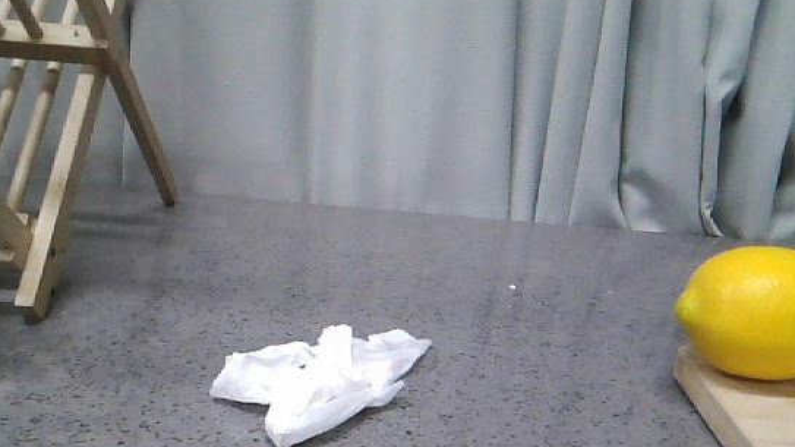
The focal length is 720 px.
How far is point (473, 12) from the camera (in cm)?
64.2
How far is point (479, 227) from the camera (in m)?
0.672
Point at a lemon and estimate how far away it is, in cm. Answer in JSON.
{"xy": [773, 312], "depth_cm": 32.6}
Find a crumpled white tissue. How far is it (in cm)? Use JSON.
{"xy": [318, 381], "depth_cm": 31.9}
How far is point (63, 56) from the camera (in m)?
0.462
